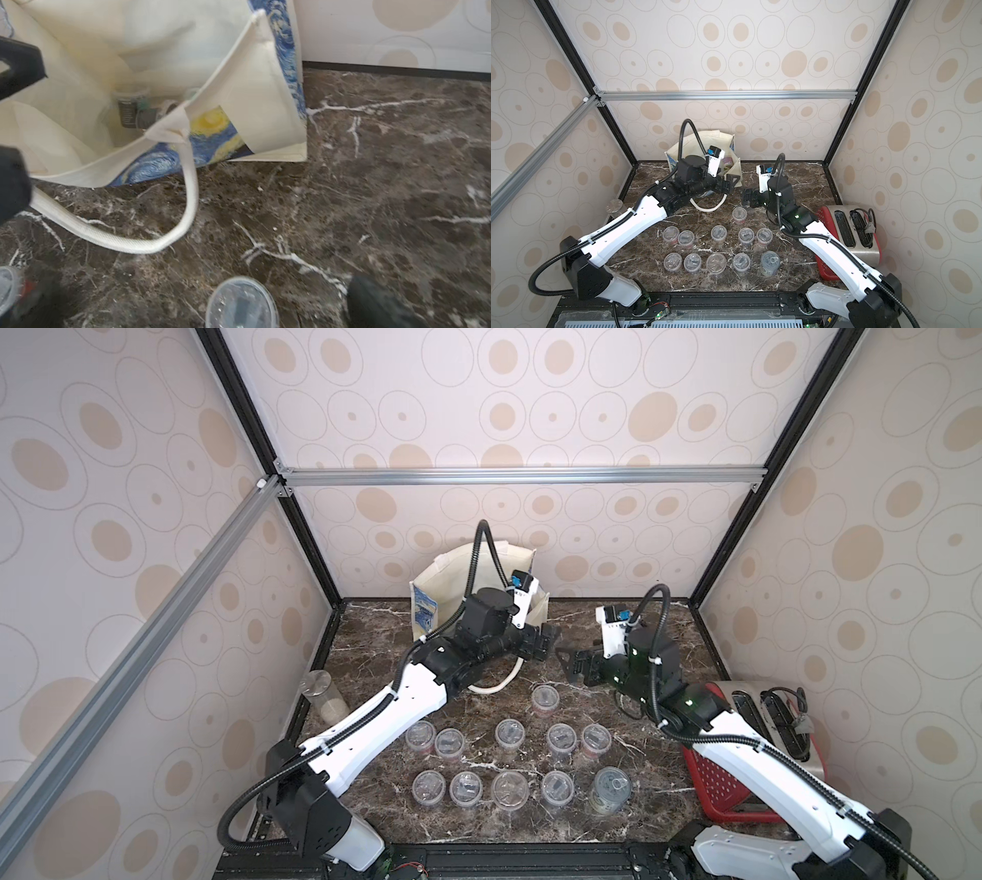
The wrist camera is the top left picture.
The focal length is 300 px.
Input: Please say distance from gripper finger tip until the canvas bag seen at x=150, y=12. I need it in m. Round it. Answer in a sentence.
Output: I'd put it at 0.39 m.
